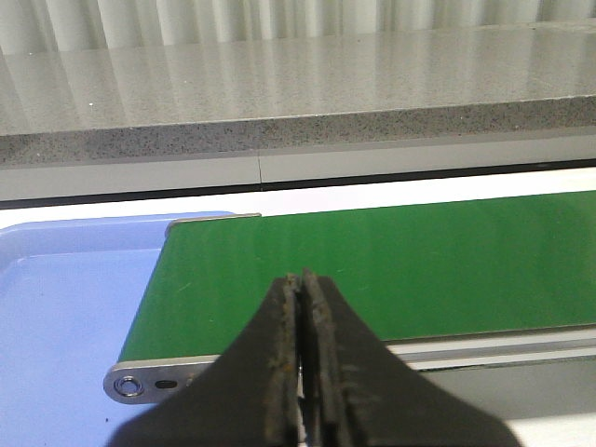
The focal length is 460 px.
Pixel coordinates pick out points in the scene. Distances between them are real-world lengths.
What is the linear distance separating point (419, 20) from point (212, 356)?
1.020 meters

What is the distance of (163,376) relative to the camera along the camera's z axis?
24.4 cm

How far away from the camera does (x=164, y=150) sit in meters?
0.549

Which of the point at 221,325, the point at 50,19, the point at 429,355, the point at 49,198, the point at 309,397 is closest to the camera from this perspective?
the point at 309,397

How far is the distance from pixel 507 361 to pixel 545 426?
0.062 metres

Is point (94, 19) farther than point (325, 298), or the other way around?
point (94, 19)

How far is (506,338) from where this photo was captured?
24.8cm

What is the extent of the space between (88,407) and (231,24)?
0.921 m

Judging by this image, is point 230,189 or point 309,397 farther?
point 230,189

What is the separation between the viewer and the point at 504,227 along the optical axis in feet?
1.117

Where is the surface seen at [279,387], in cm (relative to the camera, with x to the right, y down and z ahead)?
(-0.3, 2.8, 7.0)

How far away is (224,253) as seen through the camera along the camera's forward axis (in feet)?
1.102

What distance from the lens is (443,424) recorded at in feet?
0.199

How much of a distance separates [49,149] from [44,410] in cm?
33.5

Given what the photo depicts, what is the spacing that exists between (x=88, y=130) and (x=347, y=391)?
0.539 m

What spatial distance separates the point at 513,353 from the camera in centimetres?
25.2

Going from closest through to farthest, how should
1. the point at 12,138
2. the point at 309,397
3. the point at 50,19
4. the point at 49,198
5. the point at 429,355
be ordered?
1. the point at 309,397
2. the point at 429,355
3. the point at 12,138
4. the point at 49,198
5. the point at 50,19

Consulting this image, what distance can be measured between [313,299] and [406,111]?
1.534ft

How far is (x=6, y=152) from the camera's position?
54.1 cm

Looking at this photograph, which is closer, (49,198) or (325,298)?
(325,298)

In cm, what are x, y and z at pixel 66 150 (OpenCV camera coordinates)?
(-27.4, -6.2, 54.4)

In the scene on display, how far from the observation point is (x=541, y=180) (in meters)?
0.535

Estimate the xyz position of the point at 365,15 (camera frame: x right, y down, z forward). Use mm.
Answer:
(154, -433, 1061)
